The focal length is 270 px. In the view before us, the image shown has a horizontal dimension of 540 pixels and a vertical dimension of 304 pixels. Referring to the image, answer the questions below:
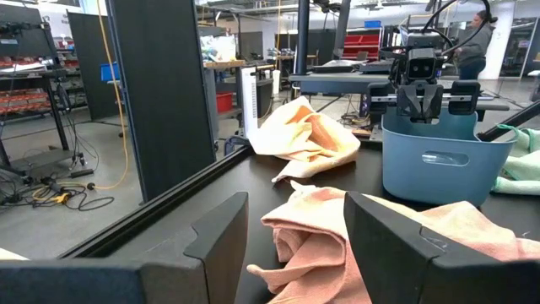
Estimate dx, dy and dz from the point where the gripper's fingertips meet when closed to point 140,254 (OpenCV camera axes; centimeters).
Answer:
(-18.3, 11.1, 24.7)

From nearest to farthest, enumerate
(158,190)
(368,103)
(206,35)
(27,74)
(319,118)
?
(368,103), (319,118), (158,190), (27,74), (206,35)

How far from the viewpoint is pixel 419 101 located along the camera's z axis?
497mm

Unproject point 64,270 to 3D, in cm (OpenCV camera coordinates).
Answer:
(-2.6, 1.5, 3.4)

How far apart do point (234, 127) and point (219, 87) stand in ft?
2.017

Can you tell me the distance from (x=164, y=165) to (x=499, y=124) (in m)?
1.719

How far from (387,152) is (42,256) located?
202.2cm

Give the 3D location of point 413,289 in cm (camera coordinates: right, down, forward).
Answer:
(3.3, 3.1, 6.4)

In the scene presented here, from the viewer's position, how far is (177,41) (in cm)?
165.5

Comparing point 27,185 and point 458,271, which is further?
point 27,185

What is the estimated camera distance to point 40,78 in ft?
8.269

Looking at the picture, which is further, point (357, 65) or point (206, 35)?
point (206, 35)

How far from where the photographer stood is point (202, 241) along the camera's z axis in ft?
0.213

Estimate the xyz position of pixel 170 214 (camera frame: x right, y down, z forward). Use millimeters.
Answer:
(-165, 97, 442)

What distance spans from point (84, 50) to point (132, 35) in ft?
11.369

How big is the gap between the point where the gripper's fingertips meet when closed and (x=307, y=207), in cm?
23.1

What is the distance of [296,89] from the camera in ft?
3.985

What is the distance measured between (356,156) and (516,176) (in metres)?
0.295

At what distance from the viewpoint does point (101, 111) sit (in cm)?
442.3

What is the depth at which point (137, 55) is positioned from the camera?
1.494 metres

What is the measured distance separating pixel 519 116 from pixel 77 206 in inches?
103.71

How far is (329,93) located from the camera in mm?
1159

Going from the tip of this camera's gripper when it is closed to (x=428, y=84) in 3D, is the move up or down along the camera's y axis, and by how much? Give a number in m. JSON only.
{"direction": "up", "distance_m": 0.148}

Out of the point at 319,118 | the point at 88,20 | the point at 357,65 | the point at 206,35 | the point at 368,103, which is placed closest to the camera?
the point at 368,103

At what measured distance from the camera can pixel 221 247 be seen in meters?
0.068

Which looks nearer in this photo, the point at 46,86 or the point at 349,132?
the point at 349,132

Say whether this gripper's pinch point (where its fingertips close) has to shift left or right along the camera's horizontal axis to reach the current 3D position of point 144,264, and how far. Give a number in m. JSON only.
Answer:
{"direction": "left", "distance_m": 0.027}
